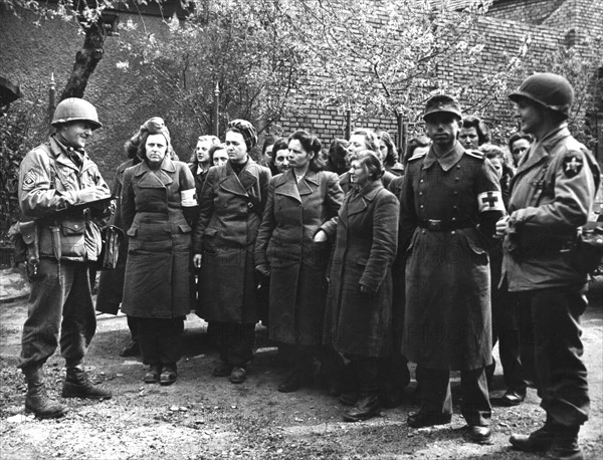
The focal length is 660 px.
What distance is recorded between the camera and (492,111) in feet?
43.3

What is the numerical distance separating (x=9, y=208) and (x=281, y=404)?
5.54 meters

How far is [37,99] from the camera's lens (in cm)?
1067

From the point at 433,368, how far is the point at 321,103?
7649mm

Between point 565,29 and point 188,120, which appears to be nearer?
point 188,120

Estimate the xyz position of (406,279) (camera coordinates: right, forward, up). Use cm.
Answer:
(72, 451, -34)

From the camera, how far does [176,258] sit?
557 centimetres

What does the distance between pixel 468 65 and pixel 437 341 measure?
33.5 feet

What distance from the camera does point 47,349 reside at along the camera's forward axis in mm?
4652

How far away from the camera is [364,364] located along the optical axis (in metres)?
4.88

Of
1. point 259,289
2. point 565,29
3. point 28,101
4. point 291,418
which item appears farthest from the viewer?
point 565,29

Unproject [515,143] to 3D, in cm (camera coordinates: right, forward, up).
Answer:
(200, 615, 81)

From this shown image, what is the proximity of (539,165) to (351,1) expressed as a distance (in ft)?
26.5

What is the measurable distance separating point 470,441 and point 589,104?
11.7 metres

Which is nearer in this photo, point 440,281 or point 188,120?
point 440,281

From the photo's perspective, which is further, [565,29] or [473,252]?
[565,29]

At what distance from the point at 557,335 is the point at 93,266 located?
335 centimetres

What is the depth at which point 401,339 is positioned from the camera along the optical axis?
16.0 ft

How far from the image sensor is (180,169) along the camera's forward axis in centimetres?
560

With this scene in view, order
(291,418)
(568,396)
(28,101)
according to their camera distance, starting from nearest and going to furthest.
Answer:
(568,396) < (291,418) < (28,101)

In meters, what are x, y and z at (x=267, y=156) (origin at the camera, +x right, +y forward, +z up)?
(-0.37, 7.23, 0.81)

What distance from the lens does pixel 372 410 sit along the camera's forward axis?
15.5 ft

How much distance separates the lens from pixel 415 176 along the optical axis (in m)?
4.53
